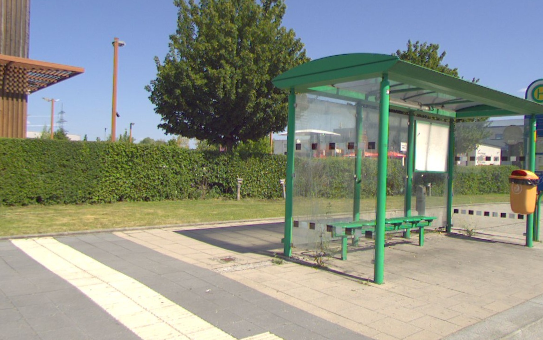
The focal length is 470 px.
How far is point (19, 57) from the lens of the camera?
14331mm

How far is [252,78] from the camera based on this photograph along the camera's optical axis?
11892 mm

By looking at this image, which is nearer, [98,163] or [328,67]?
[328,67]

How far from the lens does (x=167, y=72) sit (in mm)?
12979

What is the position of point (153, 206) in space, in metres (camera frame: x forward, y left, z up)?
(10.63, 2.72, -0.80)

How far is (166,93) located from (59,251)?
7896 millimetres

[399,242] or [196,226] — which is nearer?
[399,242]

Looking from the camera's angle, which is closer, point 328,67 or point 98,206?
point 328,67

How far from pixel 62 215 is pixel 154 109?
6.38 meters

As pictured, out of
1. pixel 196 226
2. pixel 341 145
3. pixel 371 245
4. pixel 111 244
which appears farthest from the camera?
pixel 196 226

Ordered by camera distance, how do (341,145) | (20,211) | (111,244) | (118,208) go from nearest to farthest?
(341,145)
(111,244)
(20,211)
(118,208)

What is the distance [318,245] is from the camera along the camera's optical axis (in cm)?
721

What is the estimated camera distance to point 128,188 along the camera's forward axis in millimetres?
11530

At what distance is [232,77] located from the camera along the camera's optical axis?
12192mm

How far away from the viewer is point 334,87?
22.2 ft

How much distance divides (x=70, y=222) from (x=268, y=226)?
139 inches

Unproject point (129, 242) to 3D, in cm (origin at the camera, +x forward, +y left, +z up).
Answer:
(668, 205, -101)

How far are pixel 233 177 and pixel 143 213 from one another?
4.54m

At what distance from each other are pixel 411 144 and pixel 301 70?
3.19 metres

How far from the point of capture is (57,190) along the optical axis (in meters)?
10.4

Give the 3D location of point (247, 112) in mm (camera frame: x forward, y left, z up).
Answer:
(12625, 650, 1504)

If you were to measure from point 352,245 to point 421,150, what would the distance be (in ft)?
8.07

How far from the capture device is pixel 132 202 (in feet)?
36.5
